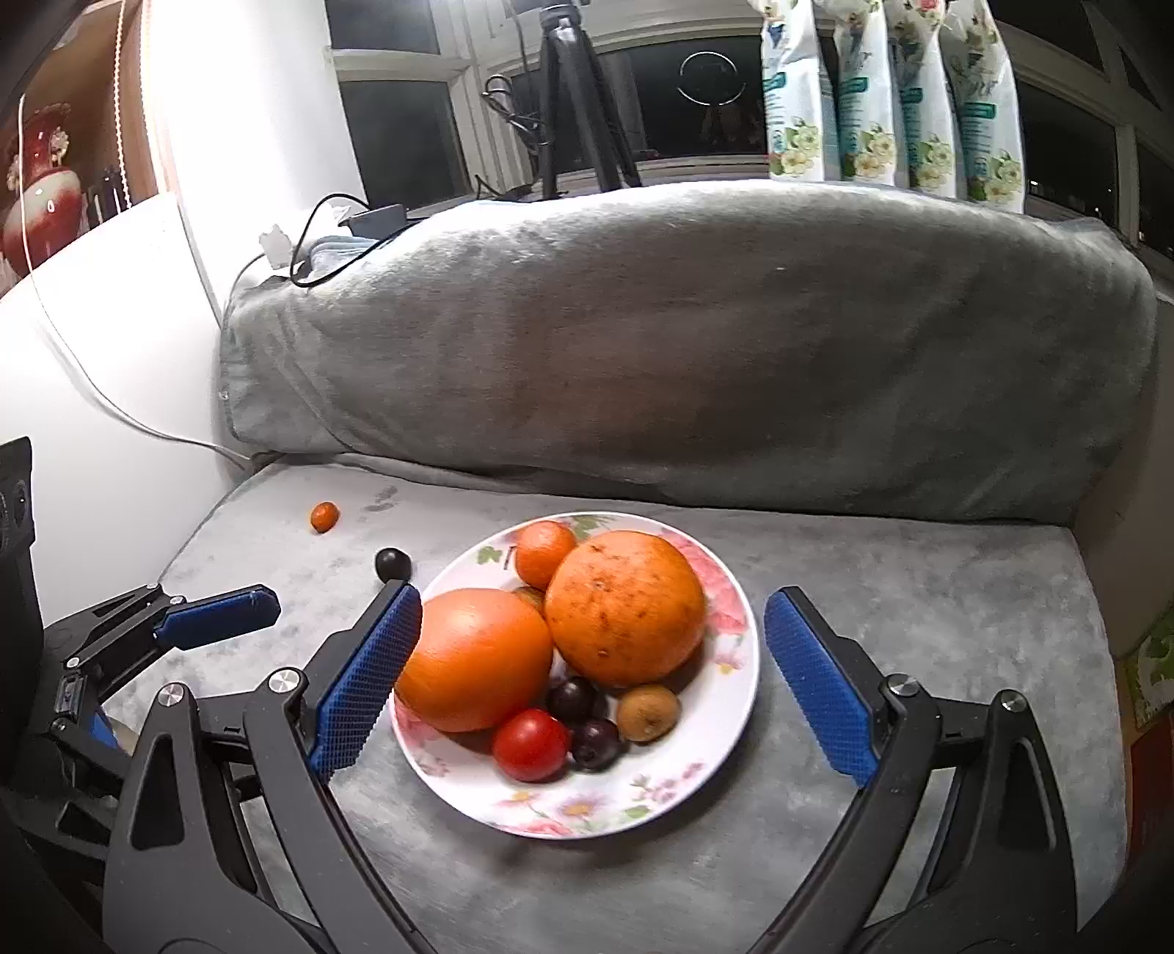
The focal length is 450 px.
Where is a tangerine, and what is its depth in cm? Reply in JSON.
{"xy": [544, 555], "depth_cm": 22.7}
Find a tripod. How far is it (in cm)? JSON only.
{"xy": [580, 103], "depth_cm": 25.6}
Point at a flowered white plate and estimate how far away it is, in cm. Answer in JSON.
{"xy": [588, 823], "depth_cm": 13.1}
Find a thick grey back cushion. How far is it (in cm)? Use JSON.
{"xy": [698, 331], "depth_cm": 22.3}
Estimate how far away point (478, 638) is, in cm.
16.8
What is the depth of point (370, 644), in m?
0.084
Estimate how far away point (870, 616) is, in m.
0.198
